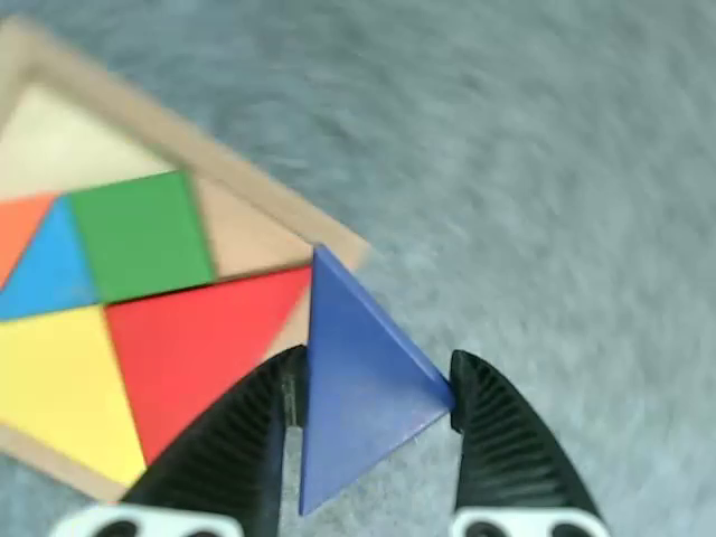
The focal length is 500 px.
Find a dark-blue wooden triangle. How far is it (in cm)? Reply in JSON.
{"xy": [348, 348], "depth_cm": 11.7}
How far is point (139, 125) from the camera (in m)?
0.154
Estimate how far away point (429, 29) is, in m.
0.165
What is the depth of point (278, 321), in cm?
16.5
